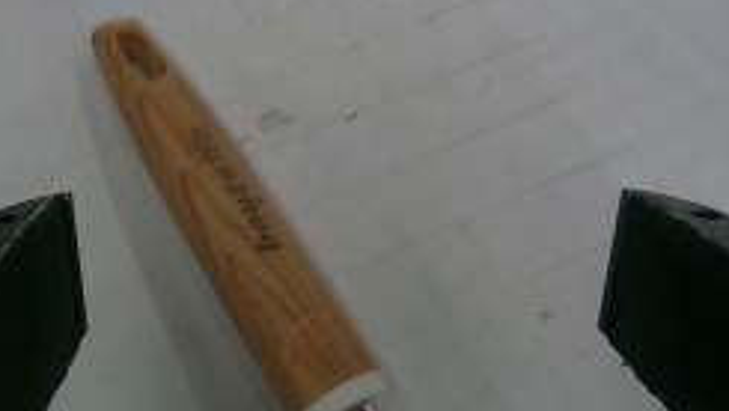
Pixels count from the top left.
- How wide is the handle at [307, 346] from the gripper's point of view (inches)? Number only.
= 0.8
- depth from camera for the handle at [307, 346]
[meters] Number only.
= 0.126
